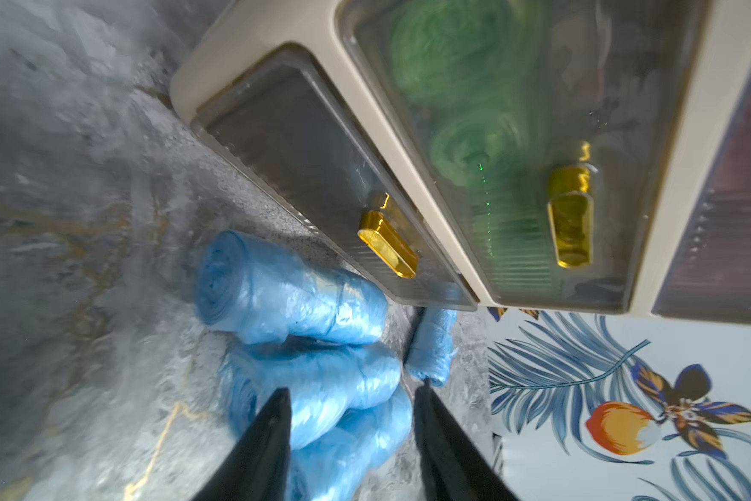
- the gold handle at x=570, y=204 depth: 0.095 metres
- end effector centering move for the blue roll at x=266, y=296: left 0.035 metres; up 0.020 metres
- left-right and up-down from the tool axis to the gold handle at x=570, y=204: right 0.071 metres; up 0.056 metres
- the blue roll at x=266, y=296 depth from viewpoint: 0.112 metres
